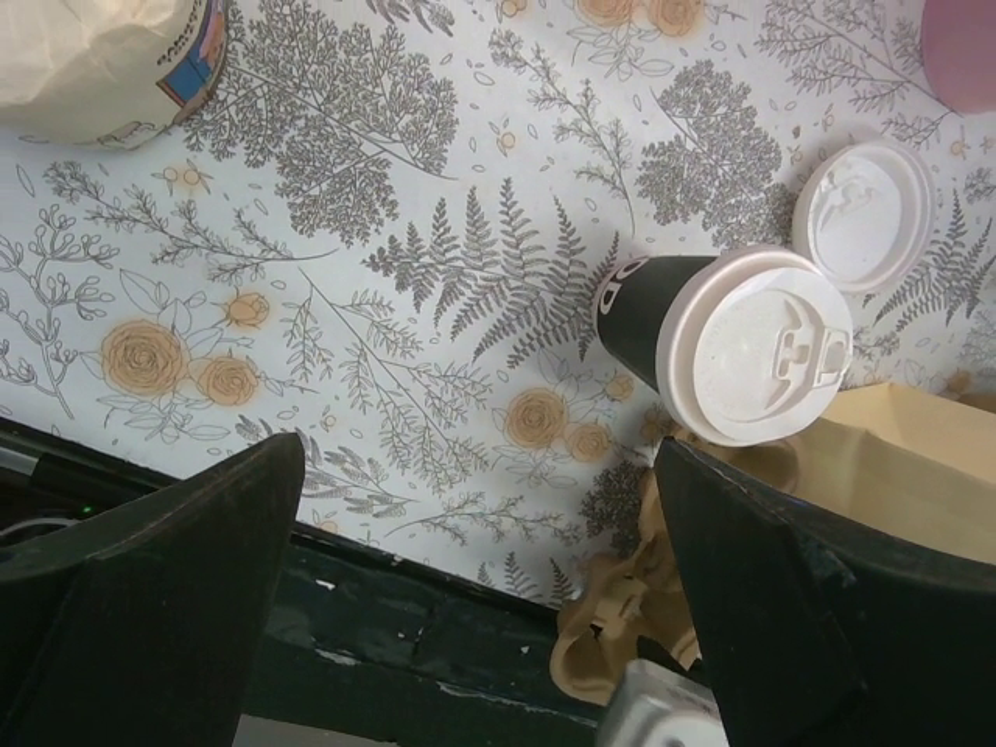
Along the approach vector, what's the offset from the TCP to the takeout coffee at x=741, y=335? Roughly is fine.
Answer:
Around 10 cm.
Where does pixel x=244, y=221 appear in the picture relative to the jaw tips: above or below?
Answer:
Above.
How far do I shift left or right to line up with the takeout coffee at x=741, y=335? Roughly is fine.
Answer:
Right 11 cm.
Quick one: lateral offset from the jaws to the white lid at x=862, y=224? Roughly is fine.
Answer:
Right 24 cm.
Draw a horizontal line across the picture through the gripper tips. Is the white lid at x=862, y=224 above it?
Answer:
Yes.
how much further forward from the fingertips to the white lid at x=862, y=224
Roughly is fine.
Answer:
Around 24 cm.
